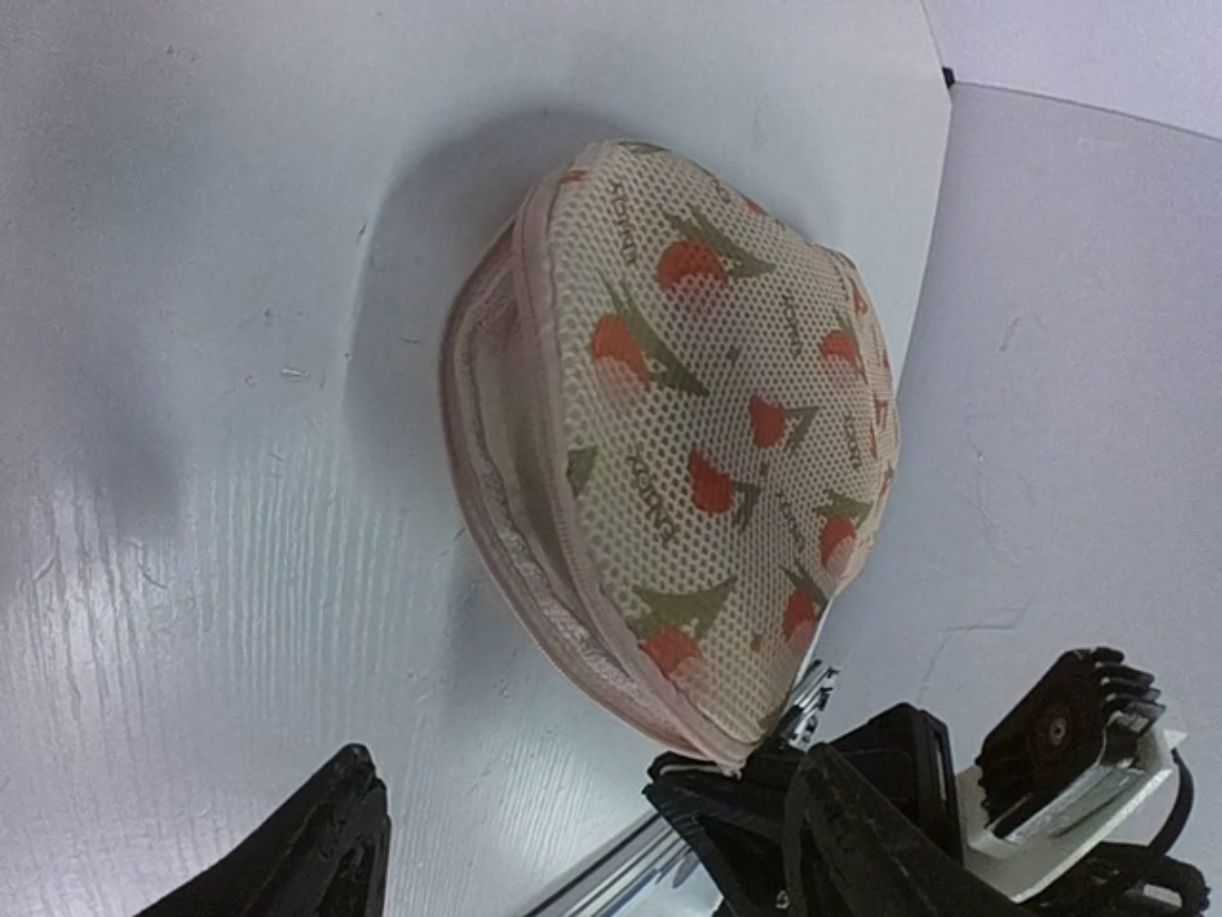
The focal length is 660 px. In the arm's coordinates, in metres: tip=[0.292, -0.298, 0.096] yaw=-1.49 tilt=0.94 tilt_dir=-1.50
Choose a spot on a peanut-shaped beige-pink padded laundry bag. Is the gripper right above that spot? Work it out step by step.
Peanut-shaped beige-pink padded laundry bag: at (673, 430)
Going straight down, the gripper lands at: (282, 575)
Offset right in the image ≈ 0.078 m
Offset up in the image ≈ 0.024 m
Image right, in the arm's axes = (cos(yaw), sin(yaw)) = (cos(-1.49), sin(-1.49)) = (0.081, -0.997)
Image up, in the arm's axes = (-sin(yaw), cos(yaw)) = (0.997, 0.081)
Move = offset right × image right + offset up × image up = 0.078 × (0.081, -0.997) + 0.024 × (0.997, 0.081) = (0.030, -0.076) m
Goal = tip + move = (0.292, -0.298) + (0.030, -0.076) = (0.322, -0.374) m
Length of the move = √(0.030² + (-0.076)²) = 0.082 m
Lined up (within 0.02 m)? 0.082 ≥ 0.02, so no
